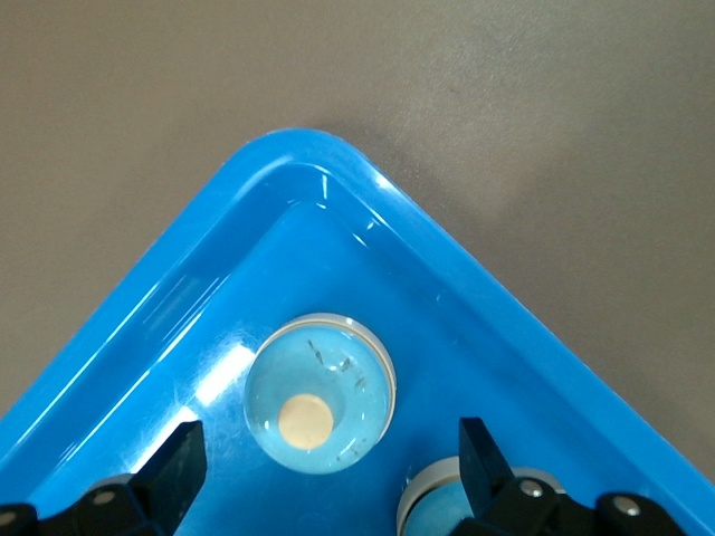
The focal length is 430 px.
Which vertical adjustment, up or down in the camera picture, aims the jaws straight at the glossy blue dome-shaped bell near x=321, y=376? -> Pointing the TCP at the glossy blue dome-shaped bell near x=321, y=376 means moving it in the image up.
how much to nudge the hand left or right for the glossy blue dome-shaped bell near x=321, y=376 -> The left-right offset of the glossy blue dome-shaped bell near x=321, y=376 with respect to the end effector is 0.4 cm to the left.
